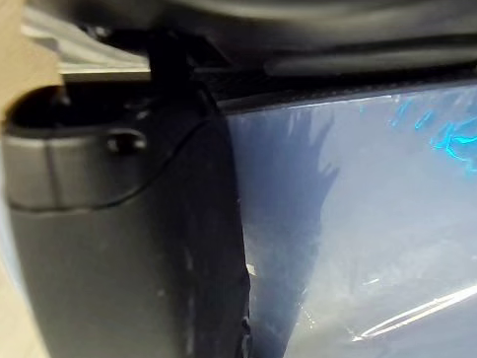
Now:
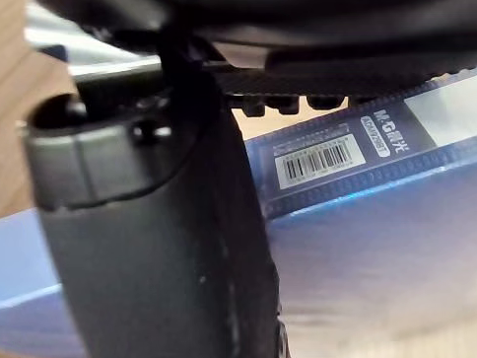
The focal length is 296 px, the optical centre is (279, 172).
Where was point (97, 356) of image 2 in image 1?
on the gripper
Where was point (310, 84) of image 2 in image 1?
on the gripper
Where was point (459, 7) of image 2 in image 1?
on the gripper
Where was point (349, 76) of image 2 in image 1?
on the gripper
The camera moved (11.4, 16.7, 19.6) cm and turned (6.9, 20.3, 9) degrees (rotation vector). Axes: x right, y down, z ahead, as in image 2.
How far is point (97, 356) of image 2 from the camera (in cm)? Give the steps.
In image 1: it moves with the camera, so can't triangulate
Estimated depth ≈ 5.7 cm
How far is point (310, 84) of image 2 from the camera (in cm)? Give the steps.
In image 1: it moves with the camera, so can't triangulate
Estimated depth ≈ 7.1 cm
